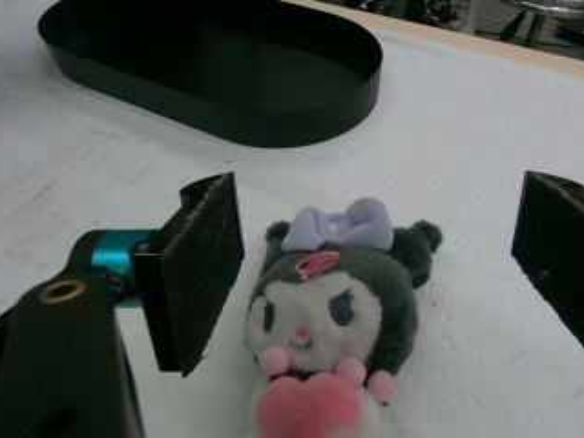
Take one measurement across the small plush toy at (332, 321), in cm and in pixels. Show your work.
True size ≈ 6.3 cm
Edges: (250, 302), (413, 341)
Size in the image = √((413 - 250)² + (341 - 302)²) = 168 px
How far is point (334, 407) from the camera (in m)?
0.116
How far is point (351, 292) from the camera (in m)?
0.138
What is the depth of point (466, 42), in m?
0.399
